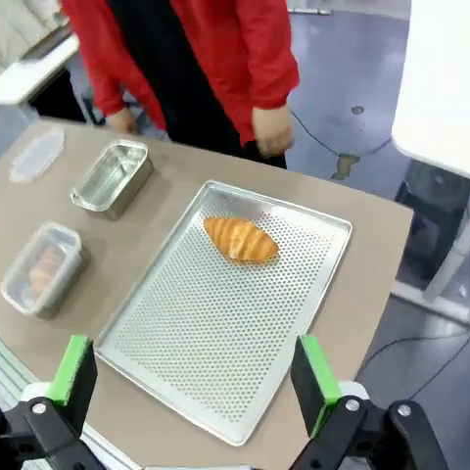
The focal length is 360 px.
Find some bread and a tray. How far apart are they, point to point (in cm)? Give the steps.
Bread: at (239, 239), depth ~ 58.7 cm
Tray: at (212, 333), depth ~ 55.9 cm
Offset in the image plane ~ 15.8 cm
Depth offset = 58.7 - 55.9 = 2.8 cm
Total distance = sqrt(offset in the image plane**2 + depth offset**2) = sqrt(15.8**2 + 2.8**2) = 16.0 cm
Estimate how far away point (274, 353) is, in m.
0.512
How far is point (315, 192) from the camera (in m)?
0.642
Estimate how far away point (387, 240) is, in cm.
55.0
